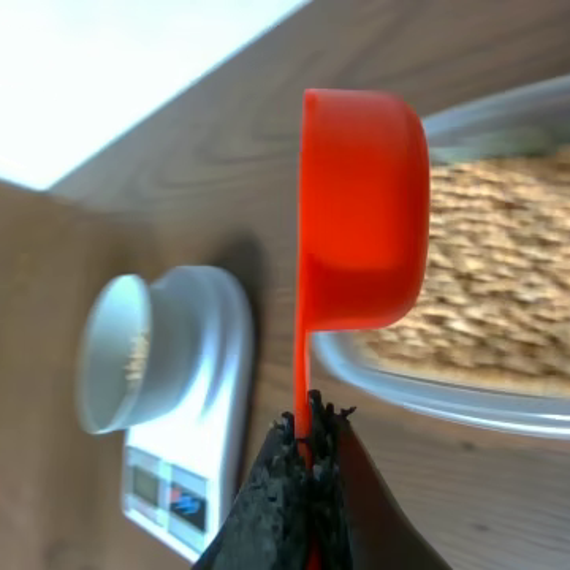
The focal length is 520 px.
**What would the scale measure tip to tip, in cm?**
21.9 centimetres end to end.

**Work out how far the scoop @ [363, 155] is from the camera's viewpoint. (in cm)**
Maybe 10.5 centimetres.

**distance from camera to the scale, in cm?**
39.2 centimetres from the camera.

